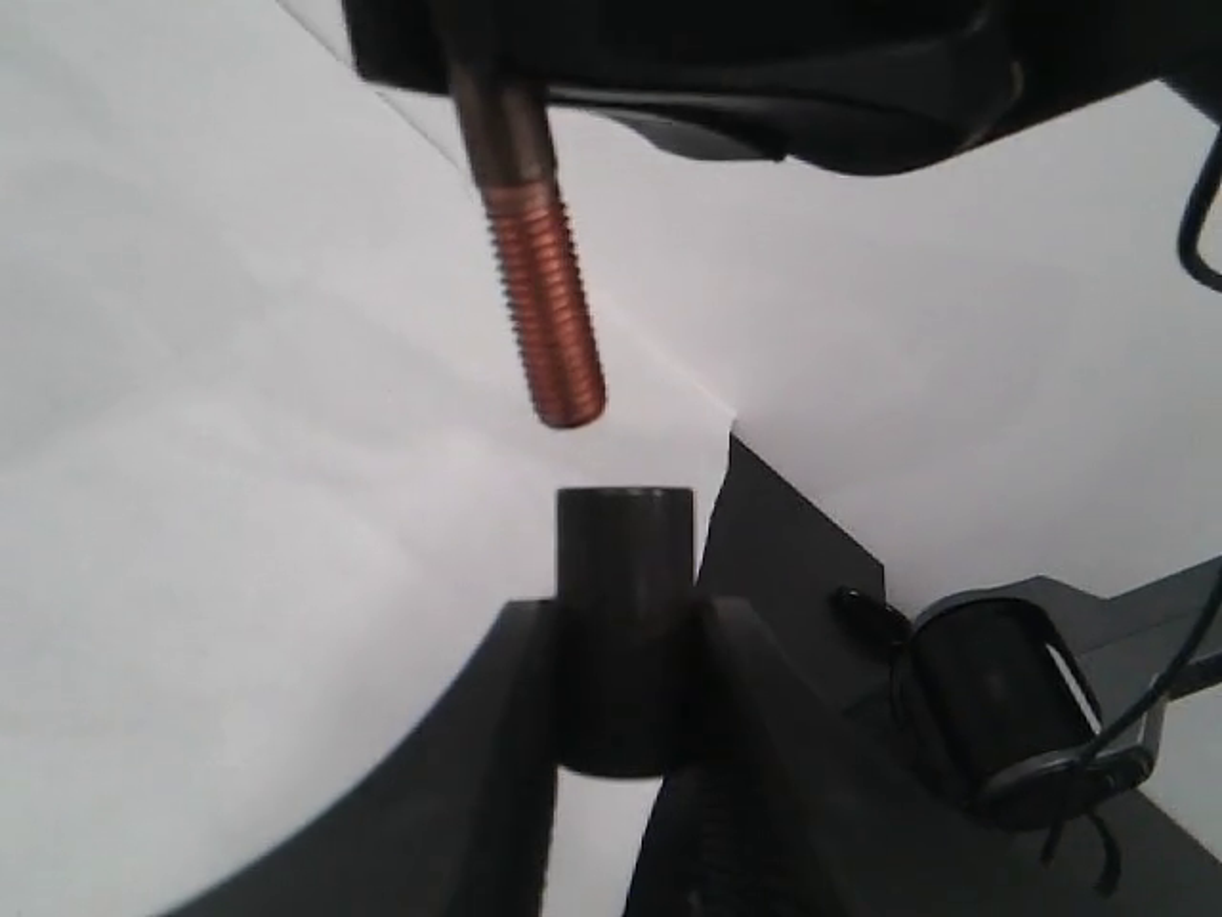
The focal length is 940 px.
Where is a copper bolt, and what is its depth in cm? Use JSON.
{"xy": [545, 287], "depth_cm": 11.8}
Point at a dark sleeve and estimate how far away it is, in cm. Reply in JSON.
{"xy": [621, 554], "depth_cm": 11.3}
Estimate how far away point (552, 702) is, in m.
0.107
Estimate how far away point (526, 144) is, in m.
0.113
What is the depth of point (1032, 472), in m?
0.679
